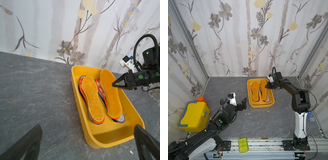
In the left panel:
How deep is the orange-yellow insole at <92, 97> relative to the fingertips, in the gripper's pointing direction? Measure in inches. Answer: 9.5 in
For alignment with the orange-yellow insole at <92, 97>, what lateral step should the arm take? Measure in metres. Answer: right 0.015 m
